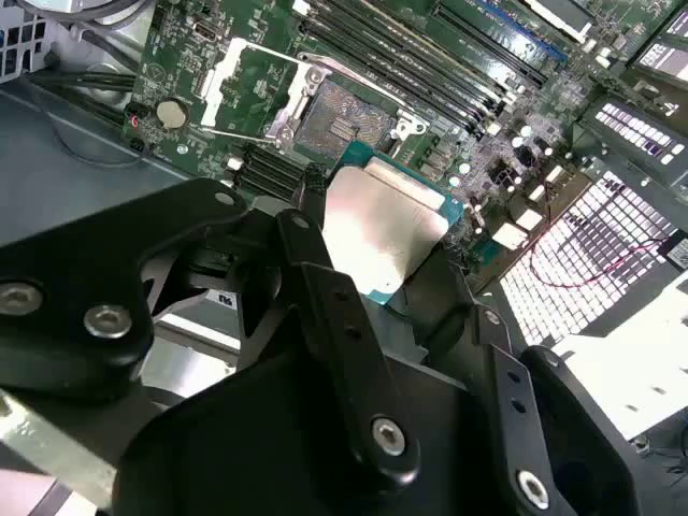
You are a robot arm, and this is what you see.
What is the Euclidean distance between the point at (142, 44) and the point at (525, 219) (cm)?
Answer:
30.2cm
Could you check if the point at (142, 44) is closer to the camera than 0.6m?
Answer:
yes
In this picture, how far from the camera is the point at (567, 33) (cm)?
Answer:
21.3cm
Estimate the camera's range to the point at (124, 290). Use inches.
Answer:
2.7in
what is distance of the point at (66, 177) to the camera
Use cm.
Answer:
26.3cm
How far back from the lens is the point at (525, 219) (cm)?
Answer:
32.0cm
